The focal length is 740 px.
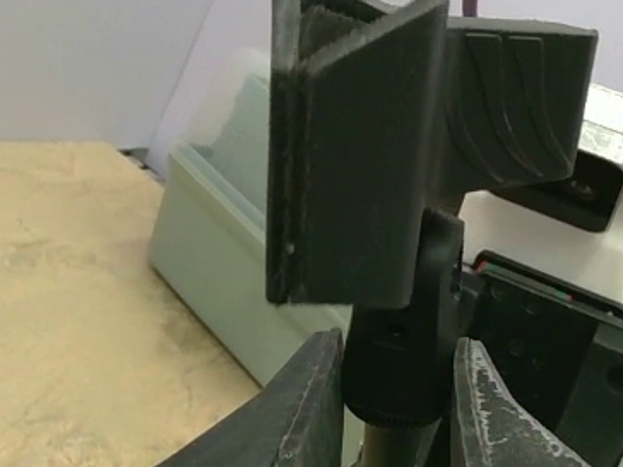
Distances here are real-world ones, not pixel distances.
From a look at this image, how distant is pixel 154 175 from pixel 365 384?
80.8cm

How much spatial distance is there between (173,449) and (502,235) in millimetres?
343

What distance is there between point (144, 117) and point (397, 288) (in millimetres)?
821

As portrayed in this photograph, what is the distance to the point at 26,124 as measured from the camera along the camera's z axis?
77.8cm

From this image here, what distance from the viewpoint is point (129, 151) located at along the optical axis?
912 mm

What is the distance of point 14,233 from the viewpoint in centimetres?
64.0

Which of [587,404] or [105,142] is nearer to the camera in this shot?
[587,404]

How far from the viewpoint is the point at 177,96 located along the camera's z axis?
2.982ft

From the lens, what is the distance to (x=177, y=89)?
907 mm

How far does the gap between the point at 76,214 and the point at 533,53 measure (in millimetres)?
614

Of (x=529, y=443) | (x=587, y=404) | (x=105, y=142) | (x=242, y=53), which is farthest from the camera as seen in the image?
(x=105, y=142)

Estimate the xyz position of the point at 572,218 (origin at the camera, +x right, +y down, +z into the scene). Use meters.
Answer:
(0.078, -0.005, 0.211)

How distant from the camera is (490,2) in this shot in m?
0.675

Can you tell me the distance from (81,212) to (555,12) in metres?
0.467

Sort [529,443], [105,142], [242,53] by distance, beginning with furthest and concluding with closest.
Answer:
[105,142]
[242,53]
[529,443]

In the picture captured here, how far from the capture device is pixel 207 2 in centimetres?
86.2

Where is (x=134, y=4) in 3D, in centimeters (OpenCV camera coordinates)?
(-17.4, -23.3, 78.5)

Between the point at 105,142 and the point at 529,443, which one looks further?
the point at 105,142

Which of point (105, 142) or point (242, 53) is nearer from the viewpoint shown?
point (242, 53)

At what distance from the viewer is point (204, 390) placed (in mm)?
562

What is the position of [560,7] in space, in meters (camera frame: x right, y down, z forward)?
(0.225, -0.205, 0.638)

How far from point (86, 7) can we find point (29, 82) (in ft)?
0.293

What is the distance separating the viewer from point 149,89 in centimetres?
87.5
